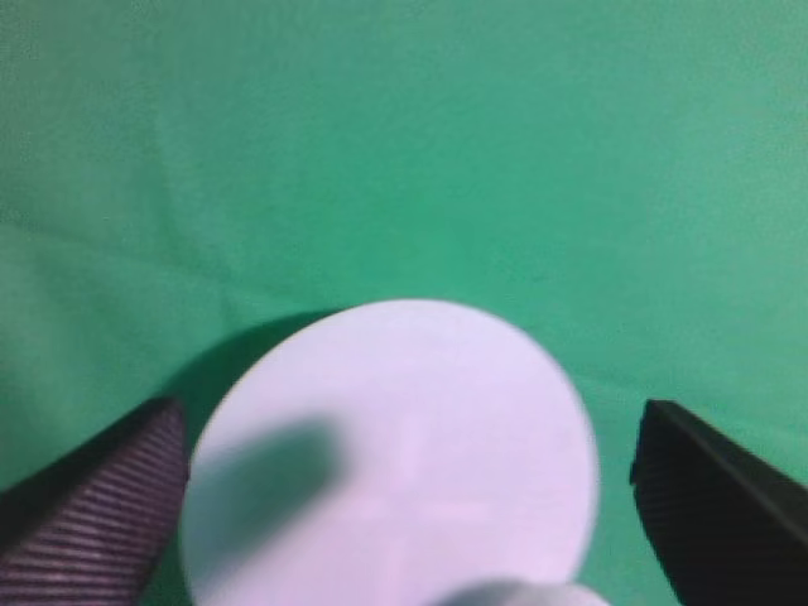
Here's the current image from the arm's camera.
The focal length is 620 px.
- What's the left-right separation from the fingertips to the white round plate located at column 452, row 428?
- Right 1.2 cm
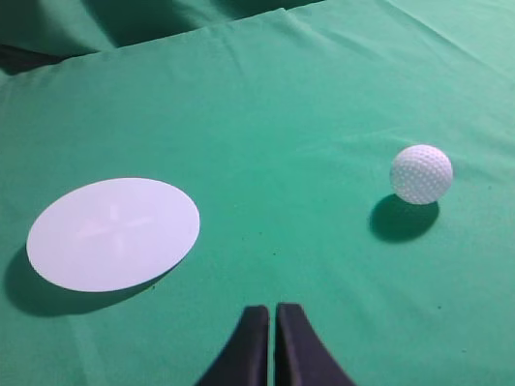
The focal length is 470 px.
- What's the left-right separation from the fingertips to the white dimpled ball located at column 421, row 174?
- Right 9.6 cm
